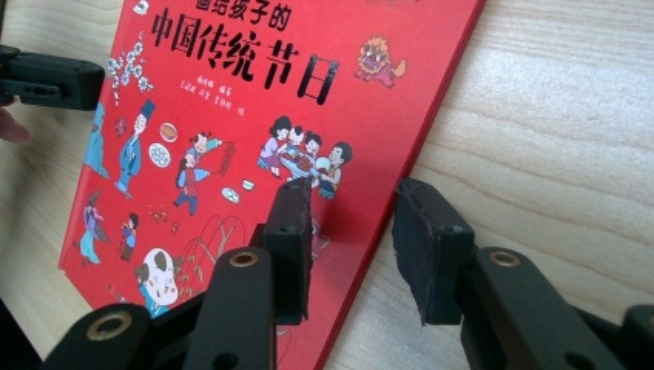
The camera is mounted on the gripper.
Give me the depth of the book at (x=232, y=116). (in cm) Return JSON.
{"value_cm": 13.7}

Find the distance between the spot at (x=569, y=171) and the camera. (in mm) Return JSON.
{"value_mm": 87}

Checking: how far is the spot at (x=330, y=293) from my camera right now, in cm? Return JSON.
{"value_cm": 10.2}

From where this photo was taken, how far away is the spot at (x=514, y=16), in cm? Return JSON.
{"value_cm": 9.4}

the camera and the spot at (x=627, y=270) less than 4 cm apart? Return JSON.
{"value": false}

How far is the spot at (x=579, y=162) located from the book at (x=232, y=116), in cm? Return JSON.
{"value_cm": 11.8}

